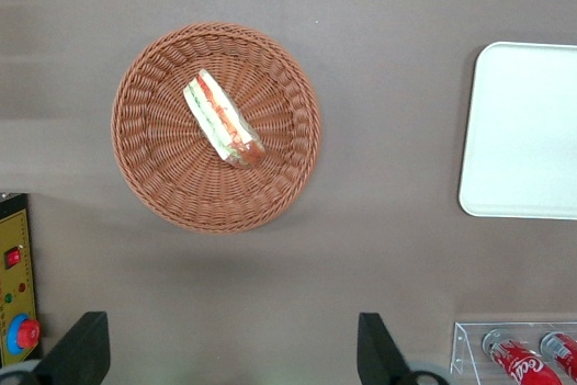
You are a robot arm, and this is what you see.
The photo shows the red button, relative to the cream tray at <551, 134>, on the left.
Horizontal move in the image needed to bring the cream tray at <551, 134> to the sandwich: left.
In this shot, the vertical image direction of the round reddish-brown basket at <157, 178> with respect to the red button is up.
